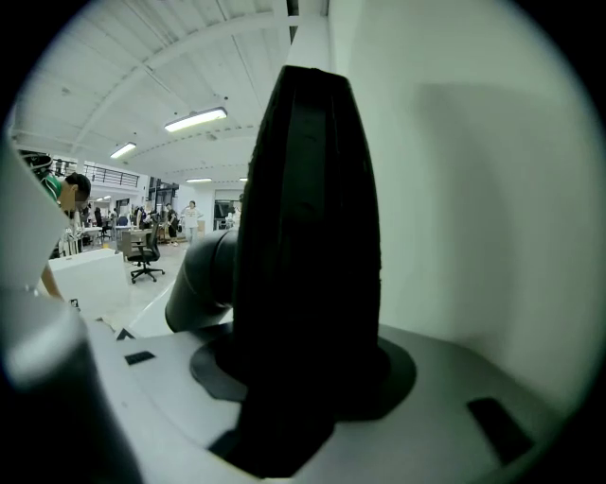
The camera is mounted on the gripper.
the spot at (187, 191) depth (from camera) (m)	4.55
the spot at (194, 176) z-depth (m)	4.23
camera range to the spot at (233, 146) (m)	2.98
